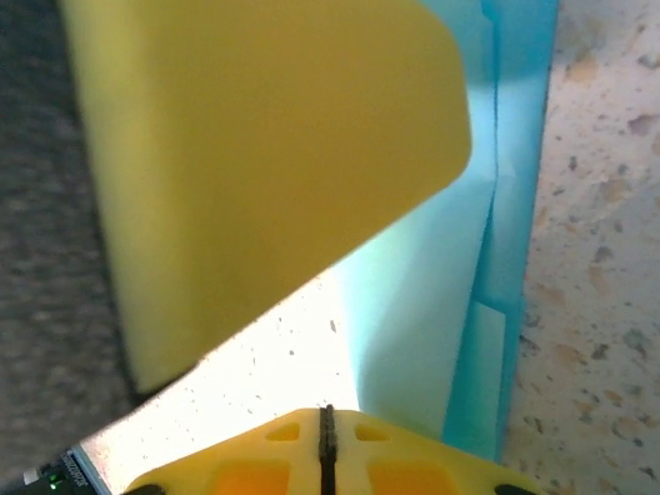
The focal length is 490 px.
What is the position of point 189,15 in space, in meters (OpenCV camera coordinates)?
(-0.008, -0.014, 0.028)

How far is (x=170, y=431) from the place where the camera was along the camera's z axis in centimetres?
19.8

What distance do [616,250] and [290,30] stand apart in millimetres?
53

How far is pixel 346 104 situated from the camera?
1.46 inches

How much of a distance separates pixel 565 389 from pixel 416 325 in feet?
0.087

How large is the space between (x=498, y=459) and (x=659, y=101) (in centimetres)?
6.0

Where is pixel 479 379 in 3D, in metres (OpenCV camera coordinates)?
(0.025, 0.022, 0.082)

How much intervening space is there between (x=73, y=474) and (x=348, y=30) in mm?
408

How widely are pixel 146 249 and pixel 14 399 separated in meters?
0.011

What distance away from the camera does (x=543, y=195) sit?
6.9 cm

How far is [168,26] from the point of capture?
0.091 feet

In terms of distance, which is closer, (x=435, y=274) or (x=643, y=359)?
(x=643, y=359)

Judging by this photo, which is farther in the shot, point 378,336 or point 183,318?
point 378,336

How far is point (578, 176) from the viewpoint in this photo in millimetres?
66

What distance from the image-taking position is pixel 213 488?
0.218ft

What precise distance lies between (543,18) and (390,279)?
0.048m

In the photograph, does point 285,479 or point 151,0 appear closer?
point 151,0

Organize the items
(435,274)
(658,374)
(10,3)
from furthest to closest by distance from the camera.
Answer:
(435,274) → (658,374) → (10,3)

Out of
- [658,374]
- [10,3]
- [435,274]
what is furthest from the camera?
[435,274]

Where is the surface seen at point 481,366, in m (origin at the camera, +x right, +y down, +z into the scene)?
(0.025, 0.020, 0.081)

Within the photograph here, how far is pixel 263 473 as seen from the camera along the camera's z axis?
0.070 m

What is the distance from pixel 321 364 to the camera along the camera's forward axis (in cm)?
11.5

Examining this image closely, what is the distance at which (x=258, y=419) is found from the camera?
0.468 feet
